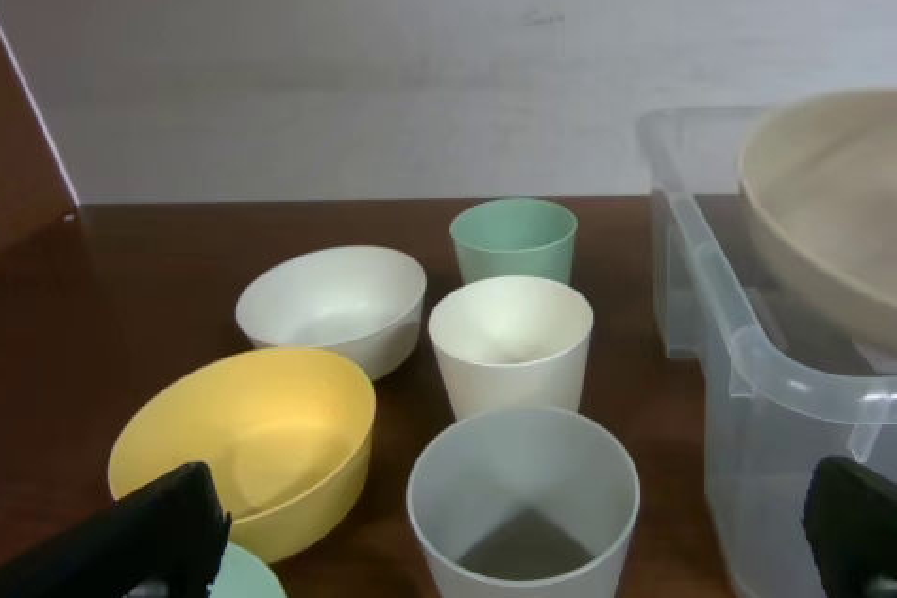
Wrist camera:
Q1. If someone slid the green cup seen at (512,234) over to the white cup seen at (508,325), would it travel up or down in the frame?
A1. down

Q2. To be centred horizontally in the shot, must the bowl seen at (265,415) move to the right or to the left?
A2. right

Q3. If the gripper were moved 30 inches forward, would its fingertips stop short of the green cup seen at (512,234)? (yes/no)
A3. no

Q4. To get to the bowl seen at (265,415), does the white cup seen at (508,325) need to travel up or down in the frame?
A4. down

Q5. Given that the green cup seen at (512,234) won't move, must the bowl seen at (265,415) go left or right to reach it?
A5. right

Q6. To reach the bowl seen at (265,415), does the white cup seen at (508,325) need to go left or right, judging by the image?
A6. left

